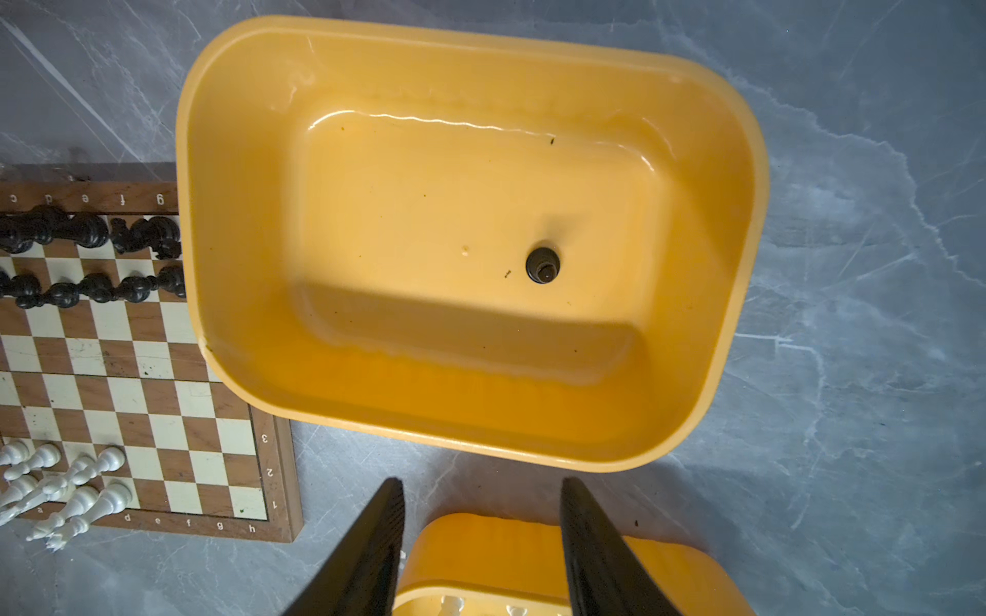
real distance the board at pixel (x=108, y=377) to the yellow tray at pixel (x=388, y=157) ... 244 mm
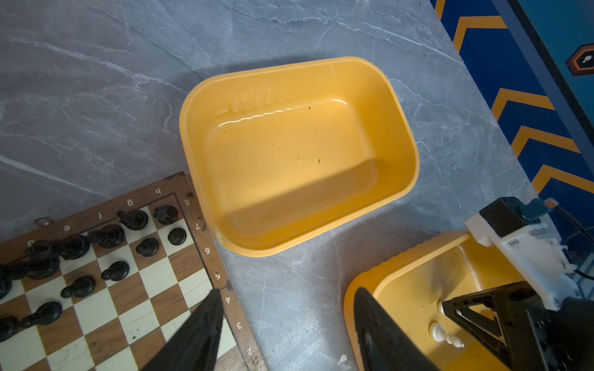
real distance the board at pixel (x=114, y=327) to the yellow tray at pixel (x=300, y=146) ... 251 mm
